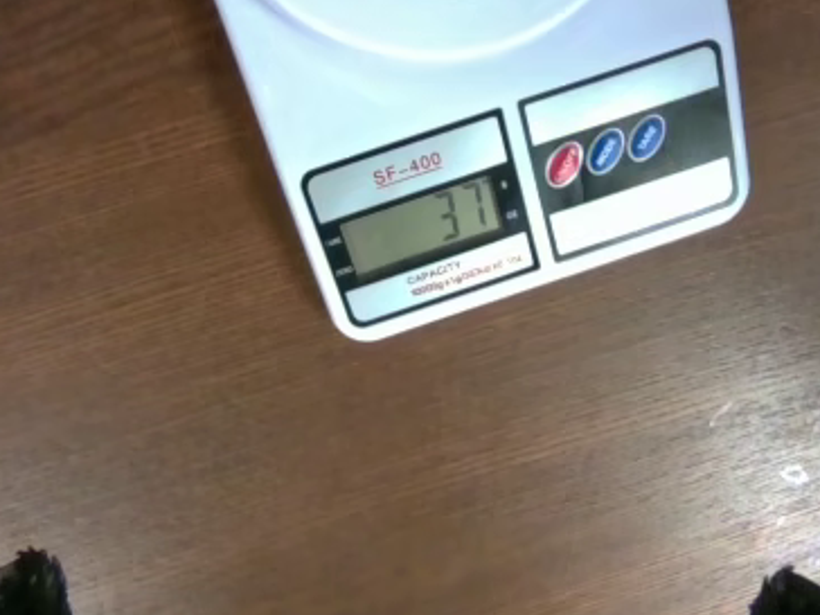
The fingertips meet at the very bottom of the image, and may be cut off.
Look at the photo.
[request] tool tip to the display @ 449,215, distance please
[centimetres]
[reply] 16.8 cm
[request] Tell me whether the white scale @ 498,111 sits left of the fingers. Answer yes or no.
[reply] no
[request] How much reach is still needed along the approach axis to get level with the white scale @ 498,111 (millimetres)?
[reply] 172 mm
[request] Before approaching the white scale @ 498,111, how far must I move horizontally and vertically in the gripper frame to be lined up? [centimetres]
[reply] right: 2.5 cm, up: 3.7 cm
